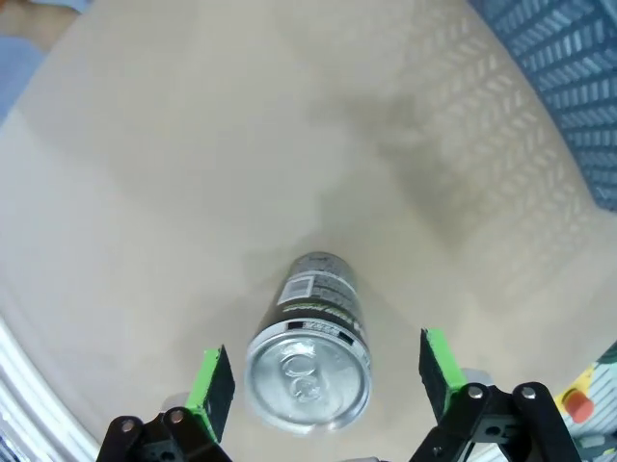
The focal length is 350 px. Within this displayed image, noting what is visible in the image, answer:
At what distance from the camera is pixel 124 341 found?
0.288m

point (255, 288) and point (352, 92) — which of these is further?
point (255, 288)

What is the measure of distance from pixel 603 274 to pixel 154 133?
41.7 cm

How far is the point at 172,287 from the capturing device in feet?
0.897

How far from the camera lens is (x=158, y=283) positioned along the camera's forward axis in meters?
0.273

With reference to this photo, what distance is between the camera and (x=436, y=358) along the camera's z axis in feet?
0.375

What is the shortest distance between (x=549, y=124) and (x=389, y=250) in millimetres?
173

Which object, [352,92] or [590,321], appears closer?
[352,92]

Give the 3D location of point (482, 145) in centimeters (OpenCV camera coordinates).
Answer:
(12.7, -7.9, 23.6)

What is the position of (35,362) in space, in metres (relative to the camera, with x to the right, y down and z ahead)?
(-0.337, 0.136, 0.306)

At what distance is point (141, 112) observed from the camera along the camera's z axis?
0.794 ft

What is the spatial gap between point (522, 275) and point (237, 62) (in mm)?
284

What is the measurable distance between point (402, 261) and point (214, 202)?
15.0 cm

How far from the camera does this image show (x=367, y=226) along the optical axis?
0.254 metres

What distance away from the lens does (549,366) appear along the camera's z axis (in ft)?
0.896

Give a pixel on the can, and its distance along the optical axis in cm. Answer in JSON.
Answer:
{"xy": [310, 362], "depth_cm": 12.3}

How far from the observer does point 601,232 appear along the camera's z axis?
24.4 centimetres
